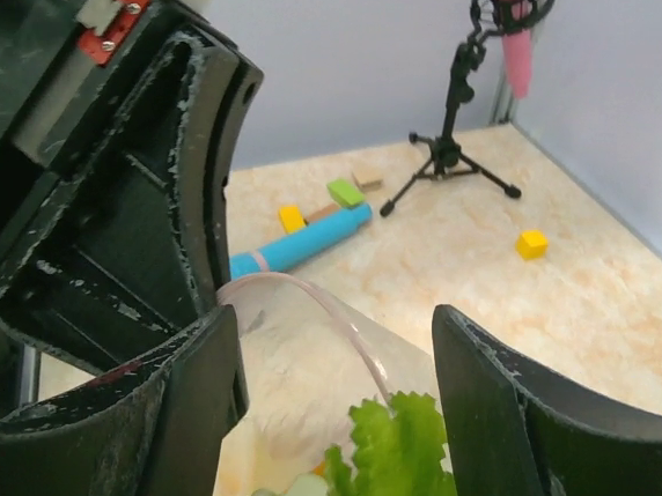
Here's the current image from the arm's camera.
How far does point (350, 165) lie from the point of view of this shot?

72.7 cm

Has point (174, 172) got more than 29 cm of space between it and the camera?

Nope

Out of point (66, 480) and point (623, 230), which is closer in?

Point (66, 480)

